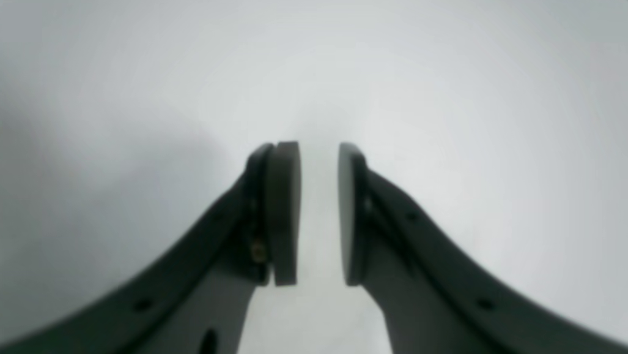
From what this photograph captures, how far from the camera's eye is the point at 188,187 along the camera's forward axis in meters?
0.185

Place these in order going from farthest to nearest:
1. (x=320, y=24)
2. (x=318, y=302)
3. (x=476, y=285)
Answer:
(x=320, y=24)
(x=318, y=302)
(x=476, y=285)

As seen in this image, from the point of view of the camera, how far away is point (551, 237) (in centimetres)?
23.5

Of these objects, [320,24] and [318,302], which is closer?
[318,302]

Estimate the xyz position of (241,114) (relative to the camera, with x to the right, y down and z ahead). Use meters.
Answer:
(-0.045, -0.038, 0.209)

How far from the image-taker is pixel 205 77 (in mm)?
212

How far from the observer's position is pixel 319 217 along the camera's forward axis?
19.9 cm

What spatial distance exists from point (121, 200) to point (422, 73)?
0.731 feet

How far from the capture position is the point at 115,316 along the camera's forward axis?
0.053 meters

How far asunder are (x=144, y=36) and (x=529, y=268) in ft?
0.960

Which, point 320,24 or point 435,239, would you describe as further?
point 320,24

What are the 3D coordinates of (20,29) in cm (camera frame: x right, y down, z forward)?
(-16.9, -8.5, 19.4)

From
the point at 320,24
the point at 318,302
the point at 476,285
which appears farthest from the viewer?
the point at 320,24

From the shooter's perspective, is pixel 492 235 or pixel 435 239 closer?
pixel 435 239

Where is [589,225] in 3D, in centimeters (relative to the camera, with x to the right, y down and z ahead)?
(20.8, 3.7, 24.9)

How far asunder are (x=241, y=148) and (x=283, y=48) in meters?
0.083

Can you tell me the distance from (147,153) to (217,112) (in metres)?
0.047

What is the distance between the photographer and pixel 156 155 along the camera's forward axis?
187 mm

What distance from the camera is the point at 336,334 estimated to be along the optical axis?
0.584 feet

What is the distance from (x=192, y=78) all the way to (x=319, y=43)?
94mm

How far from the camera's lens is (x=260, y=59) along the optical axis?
0.746 feet

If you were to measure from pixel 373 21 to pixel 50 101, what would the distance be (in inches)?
8.78

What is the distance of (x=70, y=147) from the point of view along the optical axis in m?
0.178
